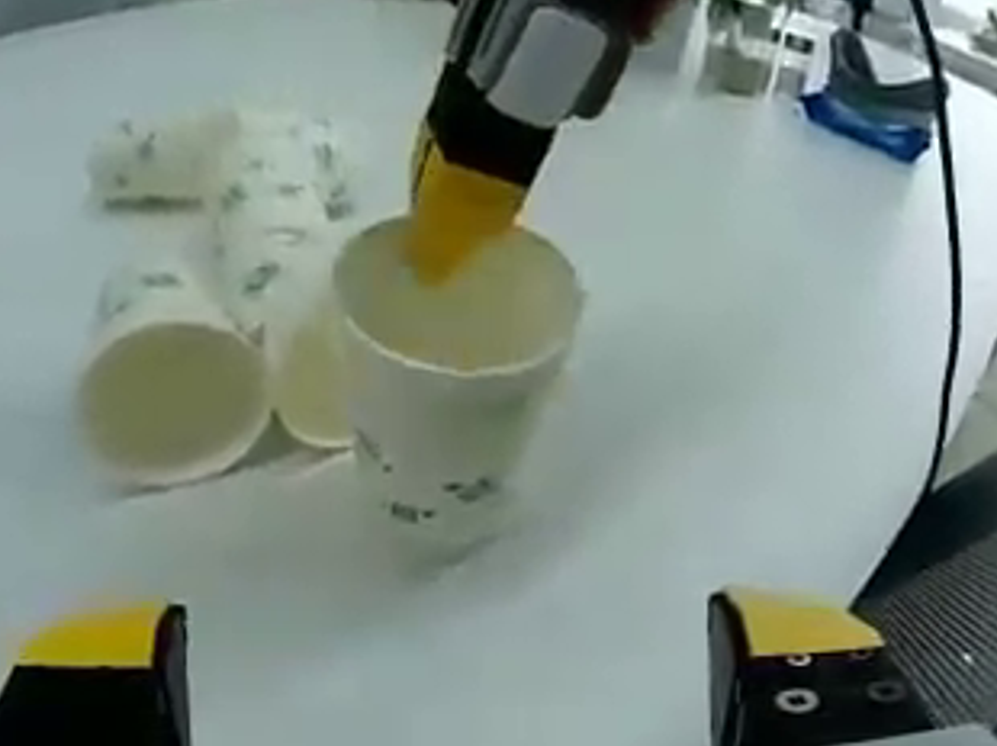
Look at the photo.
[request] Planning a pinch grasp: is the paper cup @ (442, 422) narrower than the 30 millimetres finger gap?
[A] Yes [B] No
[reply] B
